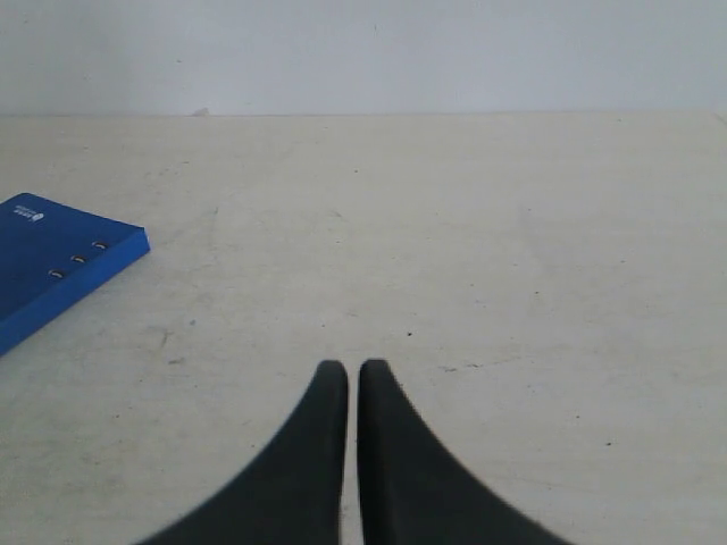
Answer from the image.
[request] Give me the side offset to the blue binder at pixel <53, 270>, measured from the fingertips.
[reply] Left by 20.8 centimeters.
[request] If the gripper moves 11 centimeters in the direction it points, is it still short of the blue binder at pixel <53, 270>, or not?
[reply] Yes.
